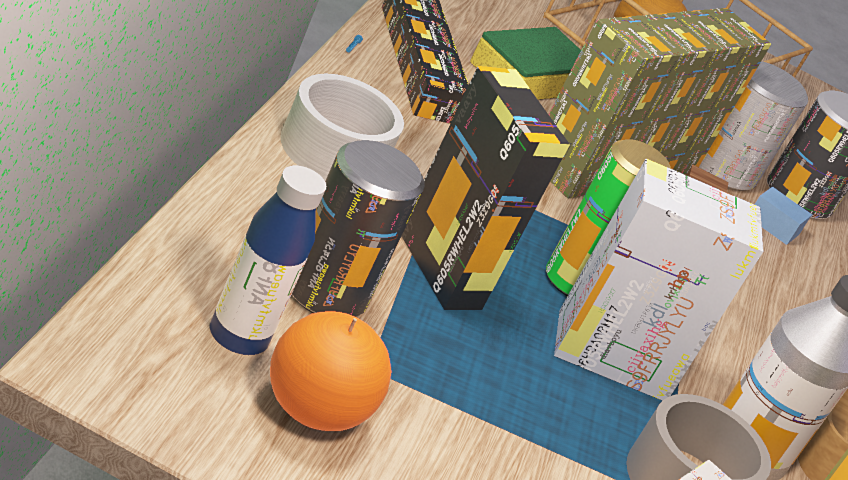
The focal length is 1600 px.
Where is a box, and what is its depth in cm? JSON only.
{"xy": [653, 88], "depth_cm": 139.5}
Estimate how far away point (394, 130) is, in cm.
131.5
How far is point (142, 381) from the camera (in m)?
1.042
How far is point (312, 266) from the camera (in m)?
1.145
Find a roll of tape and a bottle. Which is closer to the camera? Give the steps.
Roll of tape: pixel (342, 109), depth ≈ 136.4 cm
Bottle: pixel (268, 264), depth ≈ 105.5 cm
Depths: 105.5 < 136.4
Answer: bottle
